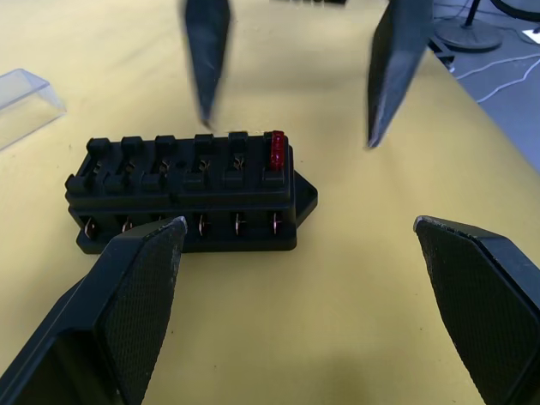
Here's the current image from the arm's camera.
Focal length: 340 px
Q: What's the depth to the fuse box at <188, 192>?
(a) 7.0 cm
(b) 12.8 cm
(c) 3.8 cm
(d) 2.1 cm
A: (b) 12.8 cm
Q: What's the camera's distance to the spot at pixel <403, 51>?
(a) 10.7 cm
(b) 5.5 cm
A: (a) 10.7 cm
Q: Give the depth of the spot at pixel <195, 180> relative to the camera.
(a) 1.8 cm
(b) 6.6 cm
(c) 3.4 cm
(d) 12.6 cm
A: (d) 12.6 cm
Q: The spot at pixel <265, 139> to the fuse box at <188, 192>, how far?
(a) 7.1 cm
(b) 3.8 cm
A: (b) 3.8 cm
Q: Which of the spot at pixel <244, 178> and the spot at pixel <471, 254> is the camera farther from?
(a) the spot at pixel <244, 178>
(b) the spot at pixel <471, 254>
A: (a) the spot at pixel <244, 178>
